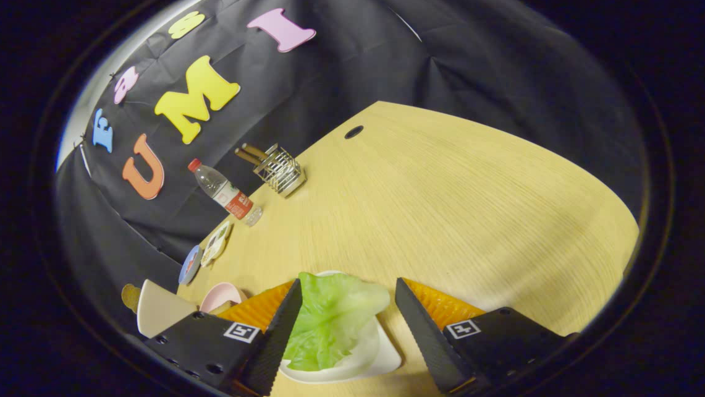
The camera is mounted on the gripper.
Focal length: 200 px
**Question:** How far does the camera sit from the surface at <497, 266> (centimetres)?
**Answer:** Depth: 10.9 cm.

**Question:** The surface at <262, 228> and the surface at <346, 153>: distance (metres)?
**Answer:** It's about 0.258 m.

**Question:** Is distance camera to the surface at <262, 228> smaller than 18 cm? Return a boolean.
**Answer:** false

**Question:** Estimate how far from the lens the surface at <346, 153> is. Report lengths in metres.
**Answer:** It's about 0.405 m away.

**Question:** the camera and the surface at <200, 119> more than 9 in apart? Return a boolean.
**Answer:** true

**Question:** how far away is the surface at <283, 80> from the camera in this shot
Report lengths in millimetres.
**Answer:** 591 mm from the camera.

